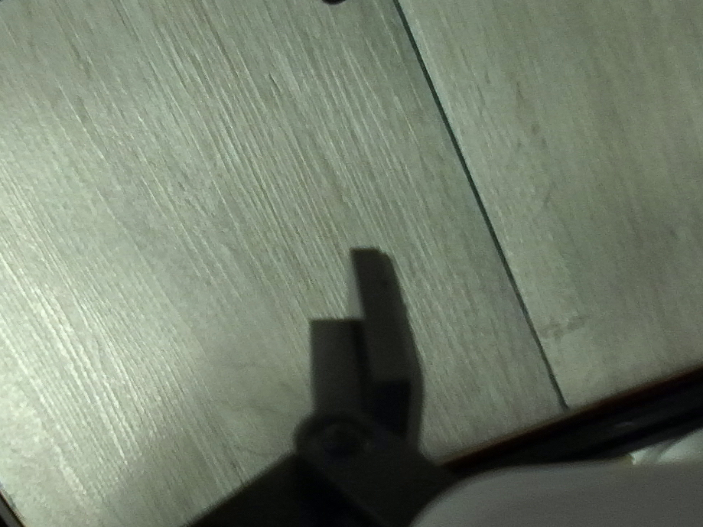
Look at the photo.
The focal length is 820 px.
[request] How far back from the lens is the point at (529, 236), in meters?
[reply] 0.405
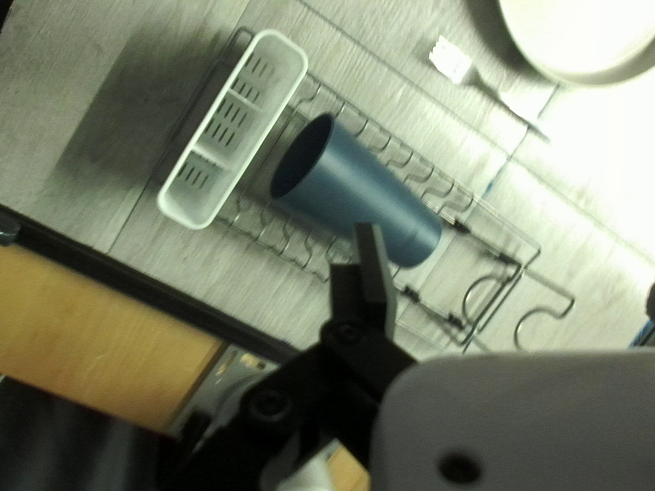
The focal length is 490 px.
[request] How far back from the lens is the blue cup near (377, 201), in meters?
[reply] 0.414
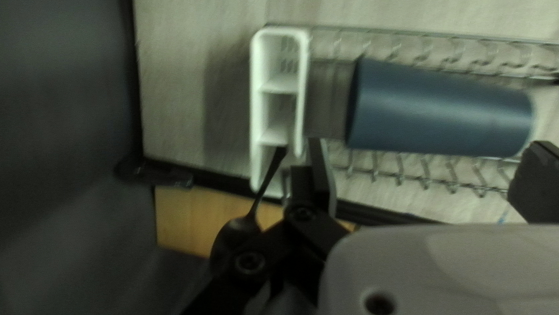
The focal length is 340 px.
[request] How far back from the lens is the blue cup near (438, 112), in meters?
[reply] 0.281
